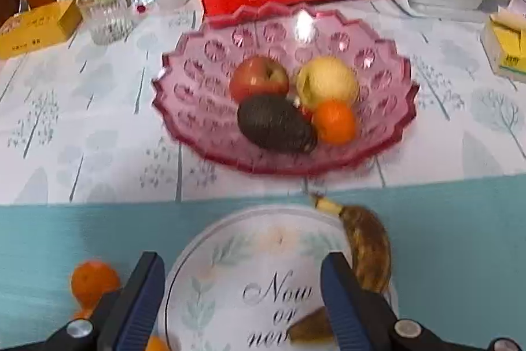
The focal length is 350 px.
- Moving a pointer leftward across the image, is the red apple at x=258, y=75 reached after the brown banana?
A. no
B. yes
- B
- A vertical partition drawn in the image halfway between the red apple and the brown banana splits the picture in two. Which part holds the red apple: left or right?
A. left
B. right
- A
